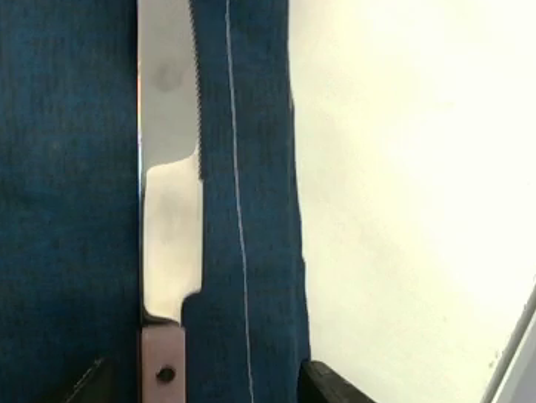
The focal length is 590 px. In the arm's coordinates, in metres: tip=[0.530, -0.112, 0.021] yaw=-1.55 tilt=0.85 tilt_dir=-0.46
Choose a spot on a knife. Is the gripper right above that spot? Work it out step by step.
Knife: pixel (165, 233)
Going straight down, the gripper lands at: (187, 363)
Gap right in the picture: about -0.005 m
Gap up in the picture: about 0.034 m
Picture right, in the arm's axes = (cos(yaw), sin(yaw)) = (cos(-1.55), sin(-1.55)) = (0.021, -1.000)
Picture up, in the arm's axes = (-sin(yaw), cos(yaw)) = (1.000, 0.021)
Move = gap right * picture right + gap up * picture up = -0.005 * (0.021, -1.000) + 0.034 * (1.000, 0.021) = (0.034, 0.006) m
Goal = tip + move = (0.530, -0.112) + (0.034, 0.006) = (0.564, -0.106) m
Length of the move = sqrt(0.034^2 + 0.006^2) = 0.035 m
Lined up (within 0.02 m)? 0.035 >= 0.02, so no
